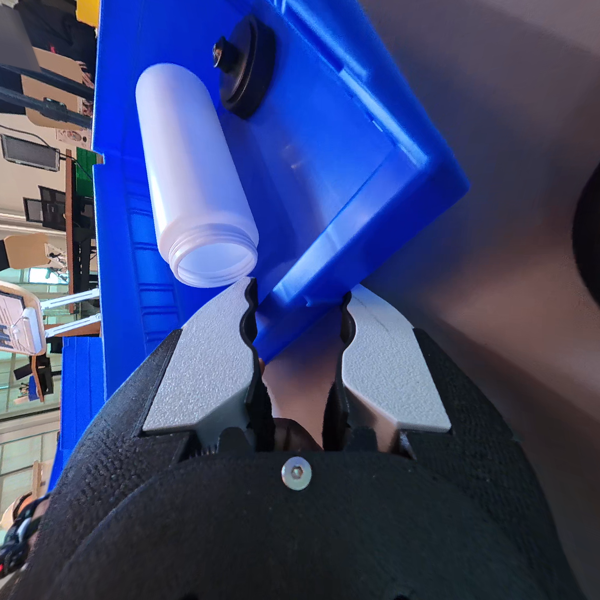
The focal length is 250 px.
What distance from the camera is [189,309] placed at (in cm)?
22.3

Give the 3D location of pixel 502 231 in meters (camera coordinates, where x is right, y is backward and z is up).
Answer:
(0.075, -0.093, 0.025)

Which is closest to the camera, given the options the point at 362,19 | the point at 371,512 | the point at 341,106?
the point at 371,512

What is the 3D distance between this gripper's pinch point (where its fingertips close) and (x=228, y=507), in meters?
0.110

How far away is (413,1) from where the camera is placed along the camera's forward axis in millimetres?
118

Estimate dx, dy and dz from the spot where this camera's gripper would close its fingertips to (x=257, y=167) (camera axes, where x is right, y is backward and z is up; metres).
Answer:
(-0.035, -0.068, 0.102)

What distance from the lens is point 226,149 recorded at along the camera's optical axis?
0.623ft

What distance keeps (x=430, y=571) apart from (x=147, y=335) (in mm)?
209

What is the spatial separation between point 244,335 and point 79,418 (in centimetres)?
64.9

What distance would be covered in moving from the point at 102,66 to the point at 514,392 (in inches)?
14.68

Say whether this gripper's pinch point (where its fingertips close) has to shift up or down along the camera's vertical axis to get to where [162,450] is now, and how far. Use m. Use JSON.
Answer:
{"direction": "down", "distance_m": 0.044}

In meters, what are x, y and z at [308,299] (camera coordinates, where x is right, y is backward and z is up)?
(0.004, -0.108, 0.000)

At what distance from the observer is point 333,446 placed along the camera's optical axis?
0.147 m

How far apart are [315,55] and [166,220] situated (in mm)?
142

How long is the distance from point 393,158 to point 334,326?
0.318 ft

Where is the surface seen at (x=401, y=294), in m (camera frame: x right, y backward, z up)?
(0.049, -0.121, 0.003)

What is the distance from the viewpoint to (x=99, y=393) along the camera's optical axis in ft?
1.774

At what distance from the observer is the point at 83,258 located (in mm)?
2027

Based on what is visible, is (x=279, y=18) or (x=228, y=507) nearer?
(x=228, y=507)

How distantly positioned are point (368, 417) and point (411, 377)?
18mm

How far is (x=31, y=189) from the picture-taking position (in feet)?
12.959

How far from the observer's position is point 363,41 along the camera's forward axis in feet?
0.225

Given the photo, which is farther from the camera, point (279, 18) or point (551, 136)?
point (279, 18)

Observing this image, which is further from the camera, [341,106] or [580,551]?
[341,106]

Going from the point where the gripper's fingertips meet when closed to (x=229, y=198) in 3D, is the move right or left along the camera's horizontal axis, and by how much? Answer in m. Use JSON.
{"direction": "left", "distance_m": 0.044}

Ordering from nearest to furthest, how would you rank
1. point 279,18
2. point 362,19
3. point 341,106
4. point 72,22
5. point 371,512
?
1. point 371,512
2. point 362,19
3. point 341,106
4. point 279,18
5. point 72,22

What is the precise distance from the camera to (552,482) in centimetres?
8.3
